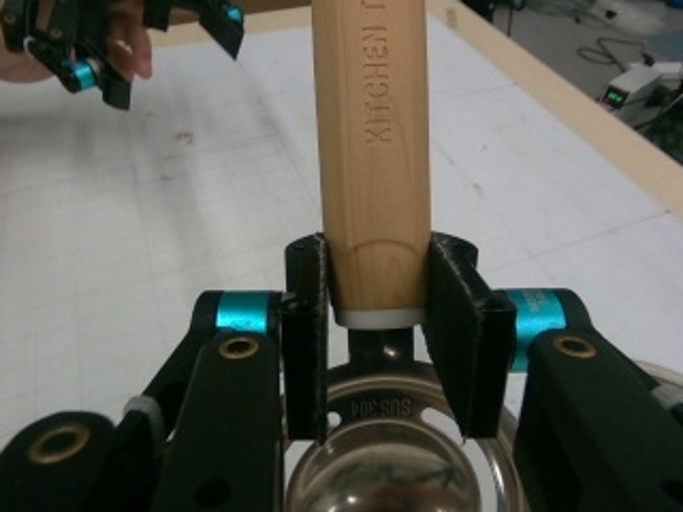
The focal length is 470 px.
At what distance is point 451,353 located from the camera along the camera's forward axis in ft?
0.26

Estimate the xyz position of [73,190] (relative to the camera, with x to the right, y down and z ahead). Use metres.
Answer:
(-0.210, -0.051, 0.356)

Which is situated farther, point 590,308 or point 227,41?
point 227,41

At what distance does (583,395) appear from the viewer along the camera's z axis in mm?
55

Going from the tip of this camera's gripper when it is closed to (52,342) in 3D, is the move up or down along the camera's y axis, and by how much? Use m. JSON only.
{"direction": "down", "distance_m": 0.045}

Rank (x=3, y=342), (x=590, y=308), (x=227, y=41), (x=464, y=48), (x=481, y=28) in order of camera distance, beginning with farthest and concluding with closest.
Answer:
(x=481, y=28) → (x=464, y=48) → (x=227, y=41) → (x=590, y=308) → (x=3, y=342)

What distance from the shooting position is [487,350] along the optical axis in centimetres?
7.0

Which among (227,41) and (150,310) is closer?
(150,310)

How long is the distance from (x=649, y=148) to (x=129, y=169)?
466 millimetres

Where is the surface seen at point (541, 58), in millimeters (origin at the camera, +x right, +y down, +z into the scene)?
(824, -818, 1932)

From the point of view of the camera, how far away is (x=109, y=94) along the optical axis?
0.850ft

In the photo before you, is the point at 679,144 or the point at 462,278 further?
the point at 679,144

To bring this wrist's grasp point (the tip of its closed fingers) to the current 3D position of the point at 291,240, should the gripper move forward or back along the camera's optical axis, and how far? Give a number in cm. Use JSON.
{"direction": "forward", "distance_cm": 21.8}

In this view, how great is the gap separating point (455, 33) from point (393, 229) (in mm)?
595

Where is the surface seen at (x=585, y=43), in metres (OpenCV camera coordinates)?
(1.058, -0.922, 2.027)

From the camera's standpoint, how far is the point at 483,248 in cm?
33.2

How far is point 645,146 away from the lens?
43.8 centimetres

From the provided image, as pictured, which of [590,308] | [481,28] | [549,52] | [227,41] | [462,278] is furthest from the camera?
[549,52]

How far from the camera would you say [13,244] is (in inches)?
12.56

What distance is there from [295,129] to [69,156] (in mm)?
194

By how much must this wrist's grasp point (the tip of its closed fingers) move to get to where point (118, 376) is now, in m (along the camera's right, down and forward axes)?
(-0.132, 0.062, 0.146)

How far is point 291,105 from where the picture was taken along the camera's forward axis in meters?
0.44

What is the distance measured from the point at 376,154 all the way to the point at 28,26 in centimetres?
26.5

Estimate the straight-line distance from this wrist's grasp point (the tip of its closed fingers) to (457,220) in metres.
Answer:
0.25

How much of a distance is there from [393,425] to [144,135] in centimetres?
39.4

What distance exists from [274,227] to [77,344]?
0.483ft

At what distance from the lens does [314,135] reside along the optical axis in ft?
1.35
